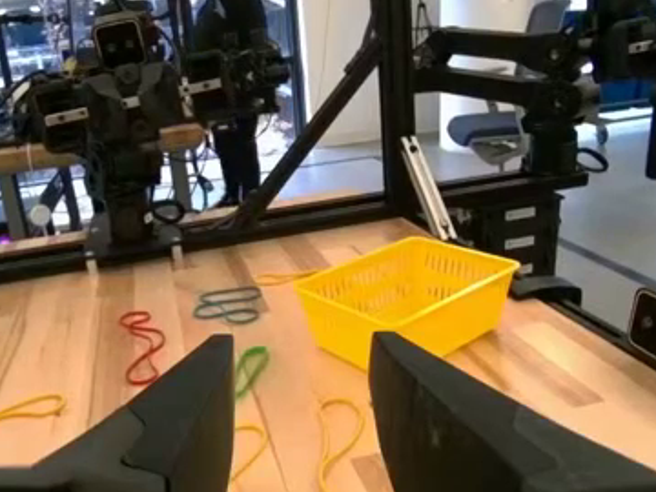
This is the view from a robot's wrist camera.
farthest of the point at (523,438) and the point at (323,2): the point at (323,2)
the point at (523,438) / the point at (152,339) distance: 0.50 m
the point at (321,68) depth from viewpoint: 4.22 m
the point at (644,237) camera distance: 2.83 m
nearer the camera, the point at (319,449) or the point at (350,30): the point at (319,449)
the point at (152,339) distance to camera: 0.53 m
